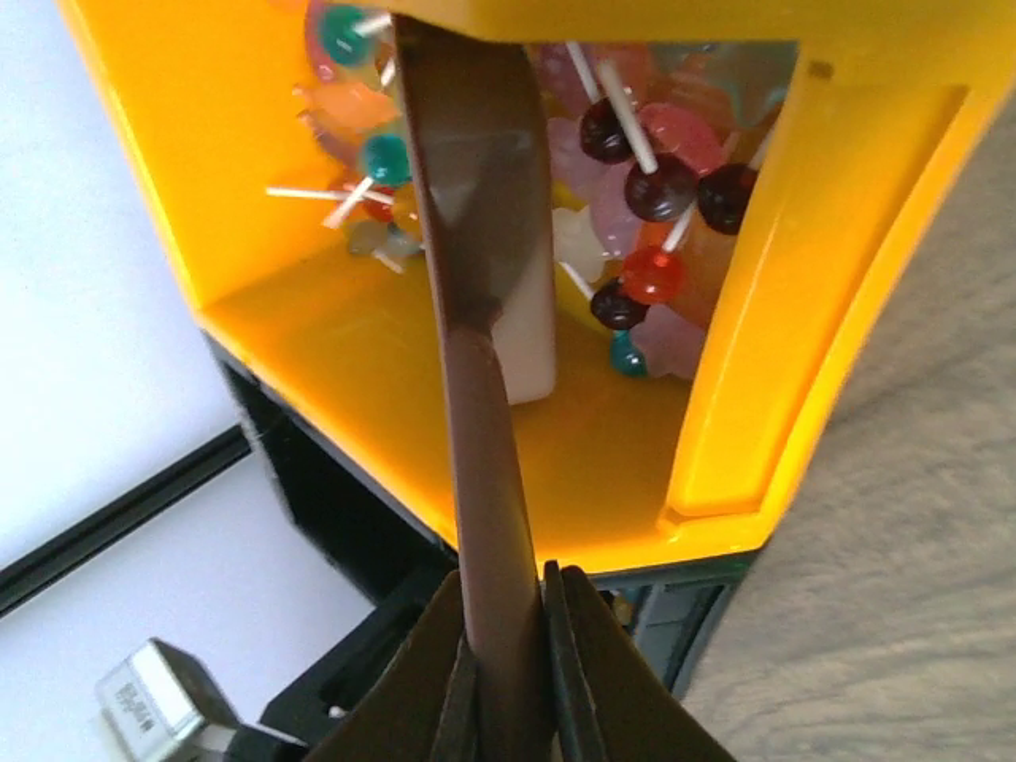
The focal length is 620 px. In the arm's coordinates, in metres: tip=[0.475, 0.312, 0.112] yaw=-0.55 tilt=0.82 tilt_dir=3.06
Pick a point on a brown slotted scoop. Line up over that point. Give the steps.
Brown slotted scoop: at (470, 99)
Spot straight below the gripper: (674, 446)
Offset right in the picture ≈ -0.049 m
Offset up in the picture ≈ 0.053 m
Picture right, in the arm's axes = (cos(yaw), sin(yaw)) = (cos(-0.55), sin(-0.55)) = (0.853, -0.523)
Picture up, in the arm's axes = (-sin(yaw), cos(yaw)) = (0.523, 0.853)
Move = offset right * picture right + offset up * picture up = -0.049 * (0.853, -0.523) + 0.053 * (0.523, 0.853) = (-0.014, 0.071) m
Target = tip + move = (0.475, 0.312) + (-0.014, 0.071) = (0.461, 0.383) m
Distance to move = sqrt((-0.014)^2 + 0.071^2) = 0.072 m
Lined up before moving (within 0.02 m)? 0.072 >= 0.02, so no
